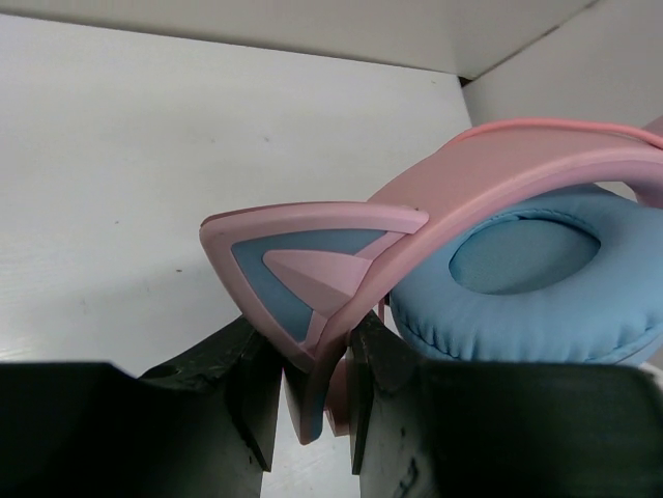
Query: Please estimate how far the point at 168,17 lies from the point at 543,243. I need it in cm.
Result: 54.5 cm
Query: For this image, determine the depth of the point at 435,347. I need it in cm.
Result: 12.0 cm
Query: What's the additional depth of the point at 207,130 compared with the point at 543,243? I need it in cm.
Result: 41.1 cm
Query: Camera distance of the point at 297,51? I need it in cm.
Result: 65.0 cm
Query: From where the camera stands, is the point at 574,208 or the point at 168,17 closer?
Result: the point at 574,208
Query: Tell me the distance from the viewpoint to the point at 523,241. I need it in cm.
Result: 13.0 cm
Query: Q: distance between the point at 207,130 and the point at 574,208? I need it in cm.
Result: 50.0 cm
